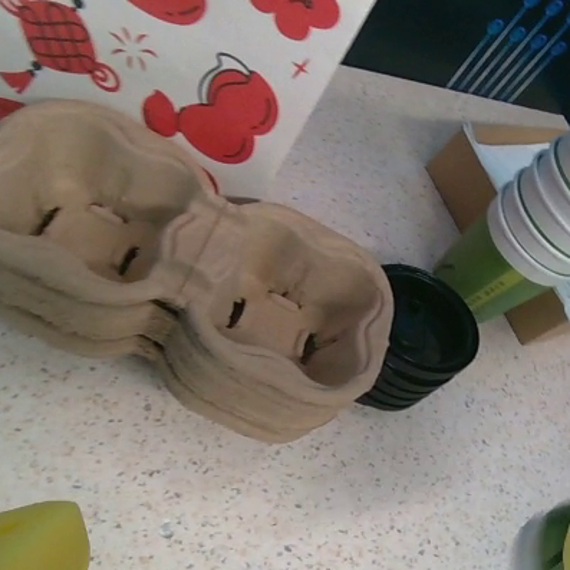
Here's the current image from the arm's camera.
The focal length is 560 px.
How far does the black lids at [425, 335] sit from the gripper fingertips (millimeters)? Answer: 311
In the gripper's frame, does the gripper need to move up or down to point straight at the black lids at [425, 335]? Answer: down
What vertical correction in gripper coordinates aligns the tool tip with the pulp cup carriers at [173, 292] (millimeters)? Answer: down 29
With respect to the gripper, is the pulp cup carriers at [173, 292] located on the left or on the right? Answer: left
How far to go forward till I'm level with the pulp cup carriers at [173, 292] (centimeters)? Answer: 16.6
